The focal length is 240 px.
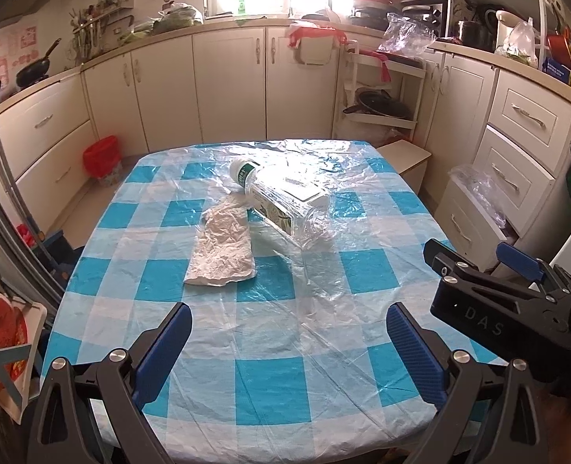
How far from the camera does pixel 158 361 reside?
0.237 ft

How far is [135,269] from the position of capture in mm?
235

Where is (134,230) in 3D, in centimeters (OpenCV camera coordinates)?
(-20.2, -0.3, 28.0)

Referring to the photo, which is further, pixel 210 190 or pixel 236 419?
pixel 210 190

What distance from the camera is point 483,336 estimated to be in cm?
7.0

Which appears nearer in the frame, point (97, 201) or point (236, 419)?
point (236, 419)

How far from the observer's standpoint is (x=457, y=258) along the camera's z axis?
120mm

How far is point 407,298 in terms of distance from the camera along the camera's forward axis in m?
0.21

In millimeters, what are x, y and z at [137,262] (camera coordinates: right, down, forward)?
(-173, 34, 244)

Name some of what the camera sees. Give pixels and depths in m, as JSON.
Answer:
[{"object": "empty plastic bottle", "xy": [282, 201], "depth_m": 0.250}, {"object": "checked table", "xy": [367, 268], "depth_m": 0.245}, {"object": "crumpled wrapper", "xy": [223, 253], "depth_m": 0.251}]

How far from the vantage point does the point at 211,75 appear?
1003 mm

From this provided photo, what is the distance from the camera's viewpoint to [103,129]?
3.534 ft

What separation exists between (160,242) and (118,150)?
130.2cm

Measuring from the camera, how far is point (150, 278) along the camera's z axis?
0.23 metres

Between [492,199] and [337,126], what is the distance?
86.0 centimetres

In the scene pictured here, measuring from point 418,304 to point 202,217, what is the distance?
27.4 centimetres

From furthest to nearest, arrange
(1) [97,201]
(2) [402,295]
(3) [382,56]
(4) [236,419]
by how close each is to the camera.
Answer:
1. (1) [97,201]
2. (3) [382,56]
3. (2) [402,295]
4. (4) [236,419]

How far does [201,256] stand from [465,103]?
3.227ft
